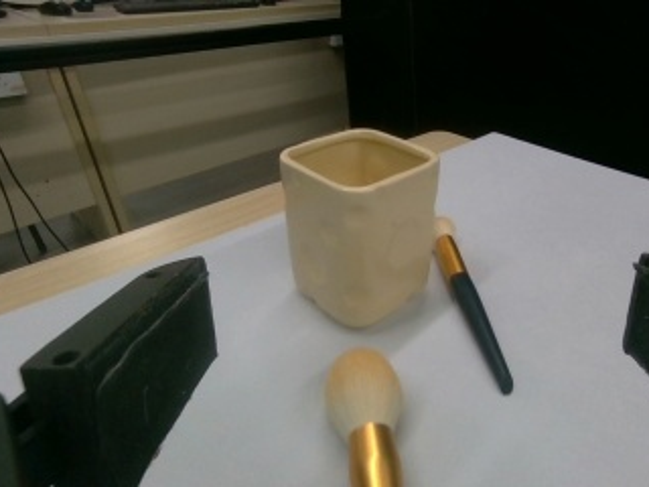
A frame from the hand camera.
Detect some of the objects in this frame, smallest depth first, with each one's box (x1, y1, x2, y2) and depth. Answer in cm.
- makeup brush: [324, 349, 404, 487], 21.6 cm
- beige ceramic cup: [280, 130, 440, 327], 24.1 cm
- makeup brush: [434, 217, 513, 396], 34.9 cm

